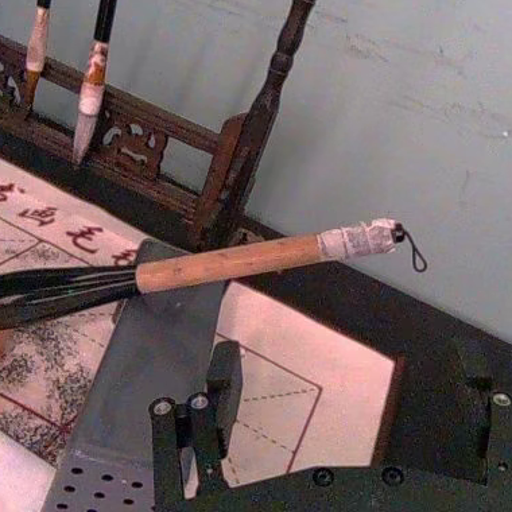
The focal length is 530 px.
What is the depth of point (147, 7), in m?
0.43
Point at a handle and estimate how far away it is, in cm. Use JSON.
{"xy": [367, 239], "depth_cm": 22.0}
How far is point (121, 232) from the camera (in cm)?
37.5
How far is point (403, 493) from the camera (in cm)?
9.8
